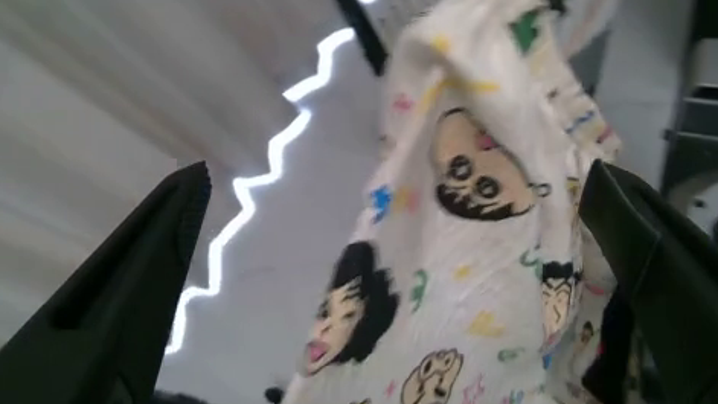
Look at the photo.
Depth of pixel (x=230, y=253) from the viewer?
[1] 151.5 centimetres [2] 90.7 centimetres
1
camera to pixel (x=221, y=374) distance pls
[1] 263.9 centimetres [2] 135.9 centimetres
2
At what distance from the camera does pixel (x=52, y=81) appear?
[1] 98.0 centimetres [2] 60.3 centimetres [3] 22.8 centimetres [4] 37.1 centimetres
1
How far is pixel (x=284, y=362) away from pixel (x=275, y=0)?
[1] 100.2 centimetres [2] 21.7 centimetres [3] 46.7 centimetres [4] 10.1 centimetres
1
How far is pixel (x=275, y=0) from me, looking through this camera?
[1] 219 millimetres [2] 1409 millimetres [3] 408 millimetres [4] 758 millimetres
2
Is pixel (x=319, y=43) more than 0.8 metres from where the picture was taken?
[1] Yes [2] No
1
